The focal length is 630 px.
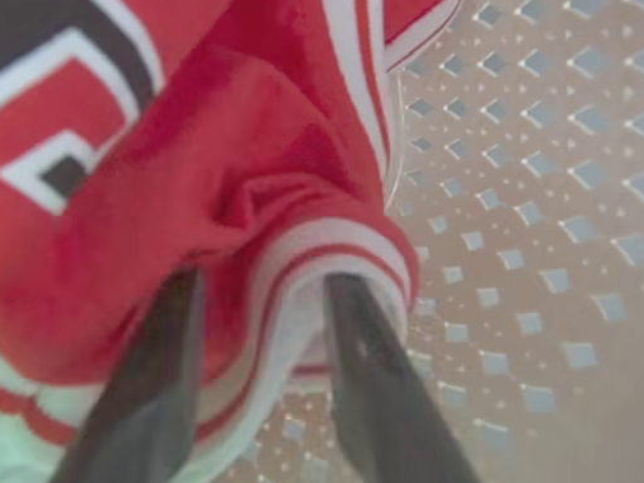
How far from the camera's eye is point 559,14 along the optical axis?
163 mm

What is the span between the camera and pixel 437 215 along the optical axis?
0.646 feet

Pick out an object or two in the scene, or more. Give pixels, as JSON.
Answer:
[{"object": "perforated basket wall", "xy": [612, 192]}]

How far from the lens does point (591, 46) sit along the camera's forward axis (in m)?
0.157

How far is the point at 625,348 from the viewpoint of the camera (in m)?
0.143

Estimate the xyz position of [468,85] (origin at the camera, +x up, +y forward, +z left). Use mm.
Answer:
(47, 194, -44)

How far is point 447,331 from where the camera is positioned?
0.575 feet

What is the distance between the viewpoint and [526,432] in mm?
145

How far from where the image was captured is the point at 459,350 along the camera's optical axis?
17.0cm

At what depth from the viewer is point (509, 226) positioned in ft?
0.589

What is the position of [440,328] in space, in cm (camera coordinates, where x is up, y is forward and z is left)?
(-2.4, 17.7, -3.2)
